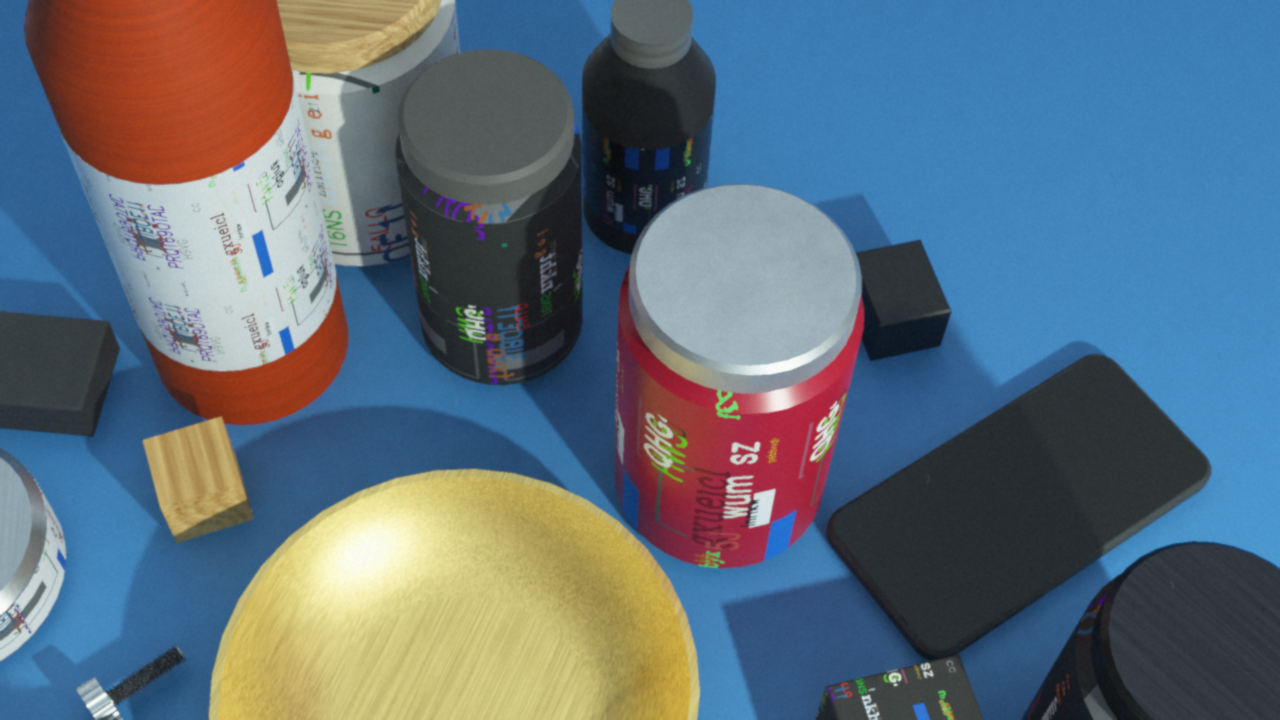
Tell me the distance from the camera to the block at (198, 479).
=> 61.9 centimetres
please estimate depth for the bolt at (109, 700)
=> 58.6 centimetres
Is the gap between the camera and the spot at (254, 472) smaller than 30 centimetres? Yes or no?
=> no
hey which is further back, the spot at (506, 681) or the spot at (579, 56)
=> the spot at (579, 56)
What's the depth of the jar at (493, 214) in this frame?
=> 58.1 centimetres
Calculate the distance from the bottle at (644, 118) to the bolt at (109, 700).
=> 28.0 centimetres
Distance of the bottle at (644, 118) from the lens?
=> 64.2 centimetres
